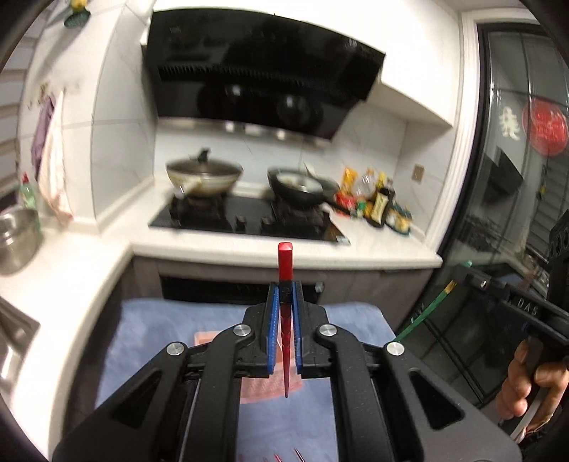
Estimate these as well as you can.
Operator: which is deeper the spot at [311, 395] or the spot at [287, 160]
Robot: The spot at [287, 160]
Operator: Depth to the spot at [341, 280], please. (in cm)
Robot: 80 cm
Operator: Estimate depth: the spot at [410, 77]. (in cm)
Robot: 65 cm
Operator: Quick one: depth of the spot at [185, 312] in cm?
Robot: 46 cm
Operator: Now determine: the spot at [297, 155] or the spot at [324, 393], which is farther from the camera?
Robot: The spot at [297, 155]
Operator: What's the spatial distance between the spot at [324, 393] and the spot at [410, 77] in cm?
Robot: 112 cm
